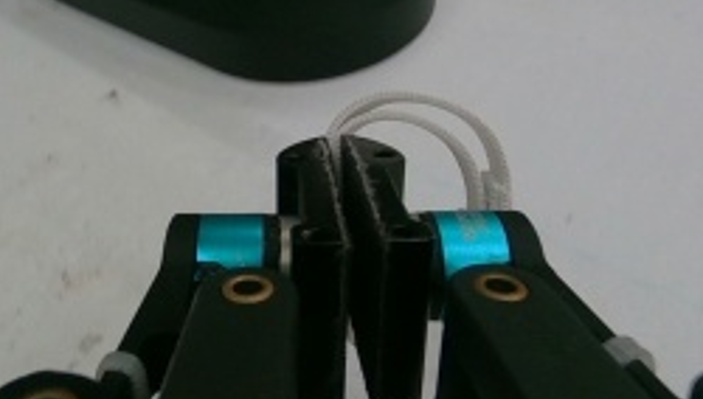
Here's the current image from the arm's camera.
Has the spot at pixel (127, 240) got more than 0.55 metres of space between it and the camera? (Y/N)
N.

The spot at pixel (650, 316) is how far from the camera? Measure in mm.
Roughly 221 millimetres.

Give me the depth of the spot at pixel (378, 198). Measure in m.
Roughly 0.093 metres.

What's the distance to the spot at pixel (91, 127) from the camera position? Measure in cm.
Roughly 29.1 centimetres.

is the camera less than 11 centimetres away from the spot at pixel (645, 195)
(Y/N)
N.

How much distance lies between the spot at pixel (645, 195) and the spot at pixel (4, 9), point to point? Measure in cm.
Roughly 38.0 centimetres.

